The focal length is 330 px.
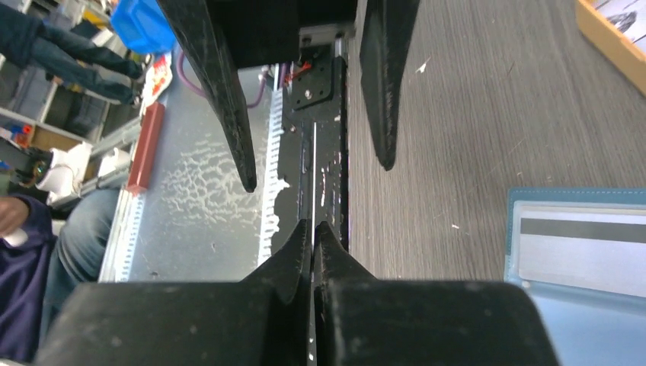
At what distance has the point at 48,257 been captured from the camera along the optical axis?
2.889ft

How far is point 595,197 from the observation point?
0.805ft

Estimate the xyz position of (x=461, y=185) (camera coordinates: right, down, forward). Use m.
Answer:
(0.137, -0.001, 0.316)

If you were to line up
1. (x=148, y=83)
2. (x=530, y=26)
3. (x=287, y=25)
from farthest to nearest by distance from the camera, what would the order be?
(x=148, y=83) > (x=530, y=26) > (x=287, y=25)

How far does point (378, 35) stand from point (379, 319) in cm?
14.3

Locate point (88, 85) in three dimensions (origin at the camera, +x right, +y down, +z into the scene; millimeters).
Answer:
(-2066, -909, 2925)

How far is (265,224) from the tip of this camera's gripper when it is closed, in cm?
30.8

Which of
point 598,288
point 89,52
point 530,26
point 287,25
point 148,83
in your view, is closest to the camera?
point 287,25

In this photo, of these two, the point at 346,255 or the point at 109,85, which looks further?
the point at 109,85

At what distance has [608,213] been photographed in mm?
234

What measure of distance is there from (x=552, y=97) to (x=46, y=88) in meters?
4.039

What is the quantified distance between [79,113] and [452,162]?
13.150 feet

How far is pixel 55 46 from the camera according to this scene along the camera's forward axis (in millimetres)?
2750

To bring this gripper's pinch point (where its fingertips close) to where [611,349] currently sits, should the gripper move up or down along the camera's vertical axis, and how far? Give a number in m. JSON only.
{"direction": "down", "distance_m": 0.089}

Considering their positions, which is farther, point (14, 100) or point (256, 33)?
point (14, 100)

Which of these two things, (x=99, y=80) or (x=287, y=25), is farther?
(x=99, y=80)

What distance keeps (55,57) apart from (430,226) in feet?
11.600

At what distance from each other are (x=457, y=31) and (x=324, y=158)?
0.212 metres

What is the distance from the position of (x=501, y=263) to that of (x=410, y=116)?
181 millimetres

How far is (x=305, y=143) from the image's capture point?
45.1 cm

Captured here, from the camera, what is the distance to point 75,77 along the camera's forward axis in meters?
2.851

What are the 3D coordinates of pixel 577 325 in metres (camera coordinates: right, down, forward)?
(0.181, 0.097, 0.229)

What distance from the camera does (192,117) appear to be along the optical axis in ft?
2.153

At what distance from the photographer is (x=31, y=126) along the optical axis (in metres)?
2.977

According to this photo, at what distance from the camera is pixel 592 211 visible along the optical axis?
24.0cm

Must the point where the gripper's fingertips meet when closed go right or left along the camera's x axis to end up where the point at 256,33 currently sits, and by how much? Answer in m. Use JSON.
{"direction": "left", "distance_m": 0.030}

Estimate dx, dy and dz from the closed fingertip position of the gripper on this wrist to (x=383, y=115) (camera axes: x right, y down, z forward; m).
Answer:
(0.034, -0.052, 0.008)
